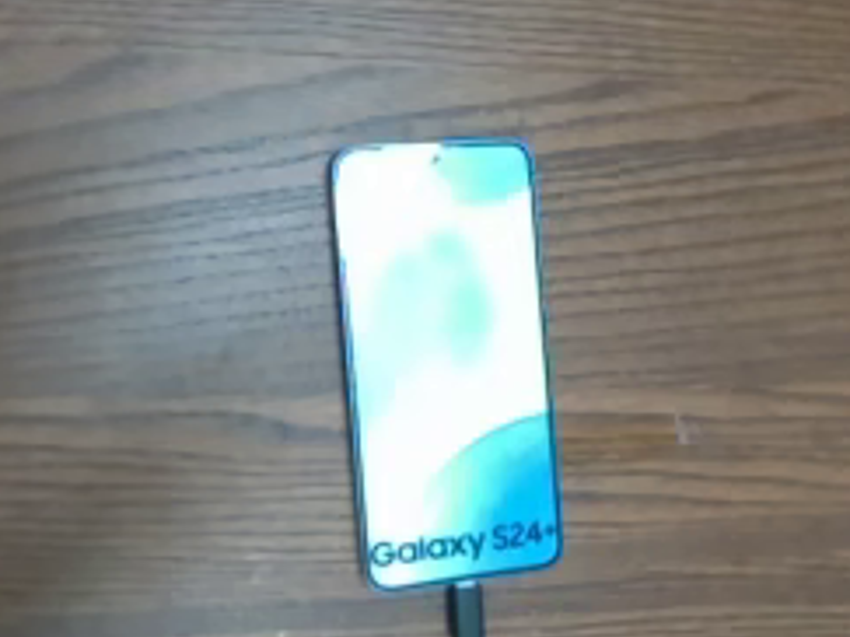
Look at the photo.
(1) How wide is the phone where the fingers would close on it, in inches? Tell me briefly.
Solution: Around 2.9 inches across.
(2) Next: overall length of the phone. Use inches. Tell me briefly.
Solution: Approximately 6.2 inches.
